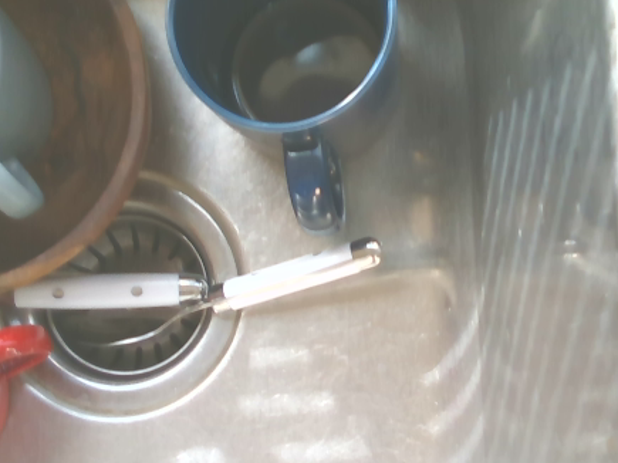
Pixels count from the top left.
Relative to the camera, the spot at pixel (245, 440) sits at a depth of 403 millimeters.
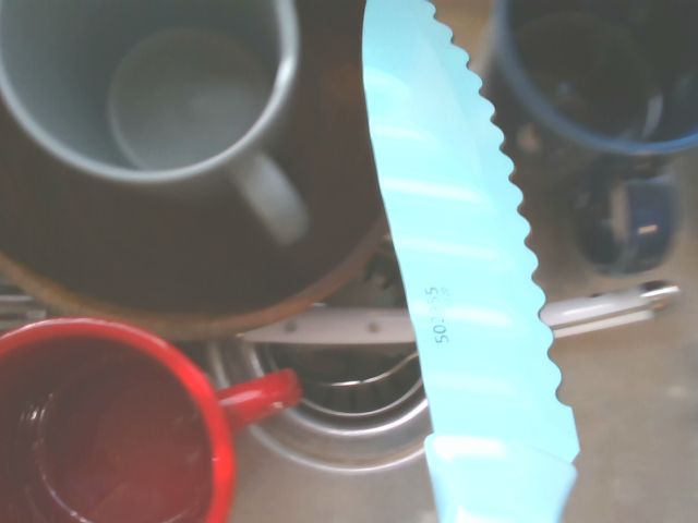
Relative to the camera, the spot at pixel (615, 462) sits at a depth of 264 millimeters.
